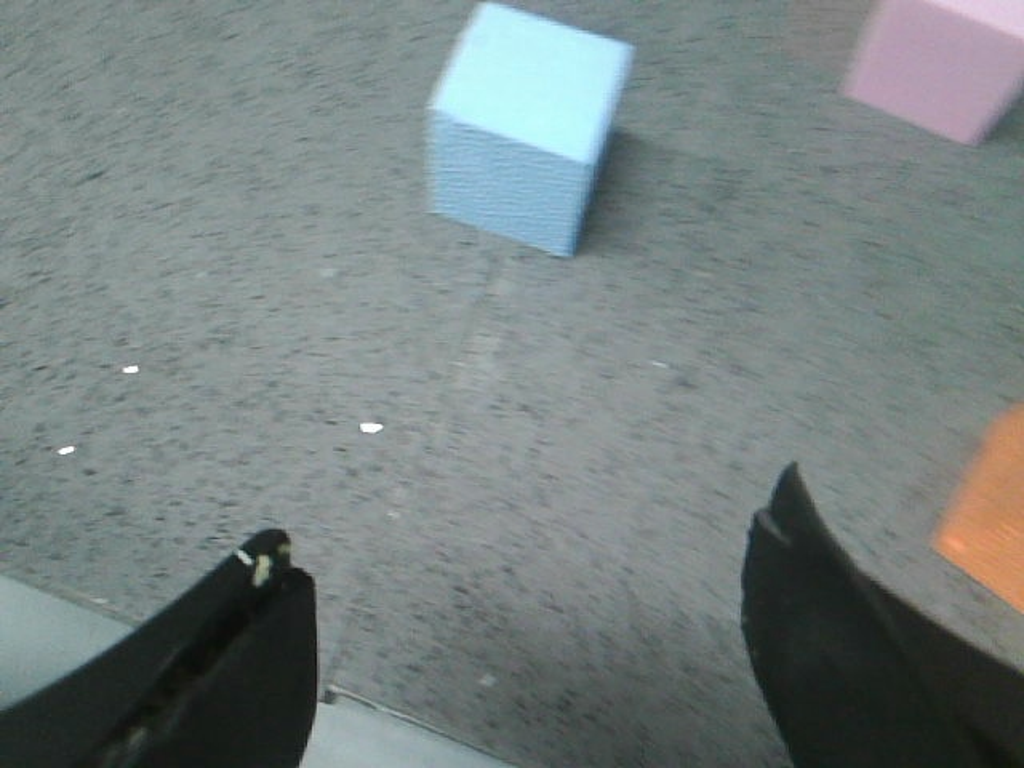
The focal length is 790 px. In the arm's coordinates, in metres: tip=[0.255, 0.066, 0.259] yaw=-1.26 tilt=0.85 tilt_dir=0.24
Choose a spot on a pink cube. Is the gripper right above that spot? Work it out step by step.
Pink cube: at (936, 63)
Spot straight below the gripper: (492, 693)
Gap right in the picture ~ 0.194 m
Gap up in the picture ~ 0.250 m
Picture right, in the arm's axes = (cos(yaw), sin(yaw)) = (cos(-1.26), sin(-1.26)) = (0.306, -0.952)
Picture up, in the arm's axes = (-sin(yaw), cos(yaw)) = (0.952, 0.306)
Move = gap right * picture right + gap up * picture up = 0.194 * (0.306, -0.952) + 0.250 * (0.952, 0.306) = (0.297, -0.108) m
New position = tip + move = (0.255, 0.066) + (0.297, -0.108) = (0.552, -0.042) m
Distance to move = sqrt(0.297**2 + (-0.108)**2) = 0.316 m
Lined up (within 0.02 m)? 0.316 >= 0.02, so no
